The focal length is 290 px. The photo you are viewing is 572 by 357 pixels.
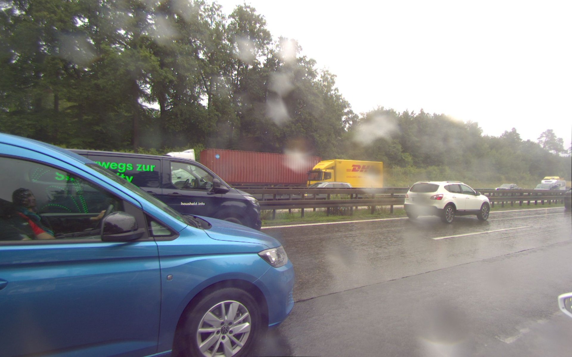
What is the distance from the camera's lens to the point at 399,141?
247 ft

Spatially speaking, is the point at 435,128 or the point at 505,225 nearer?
the point at 505,225

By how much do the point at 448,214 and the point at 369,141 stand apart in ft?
187

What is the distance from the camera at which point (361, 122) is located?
3035 inches

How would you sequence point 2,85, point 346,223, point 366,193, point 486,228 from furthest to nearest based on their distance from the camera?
point 2,85 → point 366,193 → point 346,223 → point 486,228

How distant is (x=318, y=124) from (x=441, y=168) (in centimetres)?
3182

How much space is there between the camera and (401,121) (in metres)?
76.0

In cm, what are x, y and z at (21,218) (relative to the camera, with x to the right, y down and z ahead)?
(-239, 33, 263)

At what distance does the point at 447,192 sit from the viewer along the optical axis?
11.5m

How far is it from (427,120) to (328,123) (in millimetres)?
30587

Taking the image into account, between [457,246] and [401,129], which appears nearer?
[457,246]

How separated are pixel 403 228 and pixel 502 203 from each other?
1386 centimetres

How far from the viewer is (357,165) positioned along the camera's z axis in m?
28.6

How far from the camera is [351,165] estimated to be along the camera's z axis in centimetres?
2811

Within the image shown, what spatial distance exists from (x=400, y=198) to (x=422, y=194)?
3.34ft

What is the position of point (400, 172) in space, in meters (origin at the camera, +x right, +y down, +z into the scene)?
(23.45, -1.60, 61.46)

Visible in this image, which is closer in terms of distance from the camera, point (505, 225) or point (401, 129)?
point (505, 225)

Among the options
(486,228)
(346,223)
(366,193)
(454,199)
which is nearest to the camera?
(486,228)

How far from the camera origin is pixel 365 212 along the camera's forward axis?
1380 cm

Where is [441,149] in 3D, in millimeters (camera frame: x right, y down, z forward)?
(41279, -7977, 78745)

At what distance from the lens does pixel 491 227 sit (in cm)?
1001

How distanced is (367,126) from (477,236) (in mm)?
64543

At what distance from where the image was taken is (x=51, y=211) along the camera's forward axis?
71.2 inches
